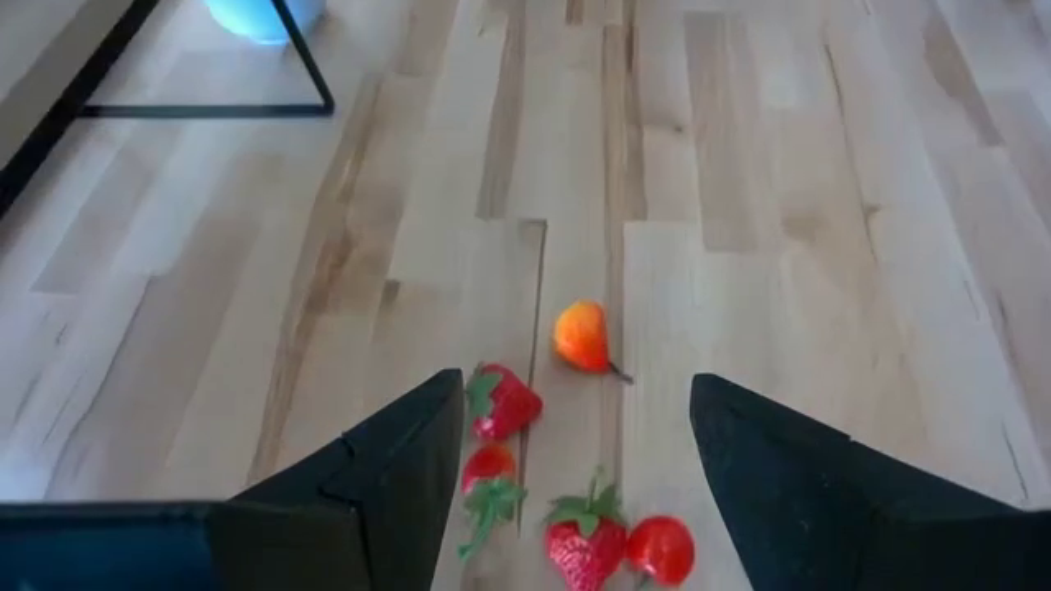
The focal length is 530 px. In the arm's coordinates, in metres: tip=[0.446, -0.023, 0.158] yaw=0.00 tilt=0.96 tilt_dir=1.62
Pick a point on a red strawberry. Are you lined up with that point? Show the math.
Red strawberry: pixel (504, 404)
Spot straight below the gripper: (576, 518)
Error right in the image ≈ -0.029 m
Error up in the image ≈ 0.048 m
Image right, in the arm's axes = (cos(yaw), sin(yaw)) = (cos(0.00), sin(0.00)) = (1.000, 0.000)
Image up, in the arm's axes = (-sin(yaw), cos(yaw)) = (0.000, 1.000)
Move = error right × image right + error up × image up = -0.029 × (1.000, 0.000) + 0.048 × (0.000, 1.000) = (-0.029, 0.048) m
New position = tip + move = (0.446, -0.023) + (-0.029, 0.048) = (0.417, 0.025) m
Length of the move = √((-0.029)² + 0.048²) = 0.056 m
Lined up (within 0.02 m)? 0.056 ≥ 0.02, so no
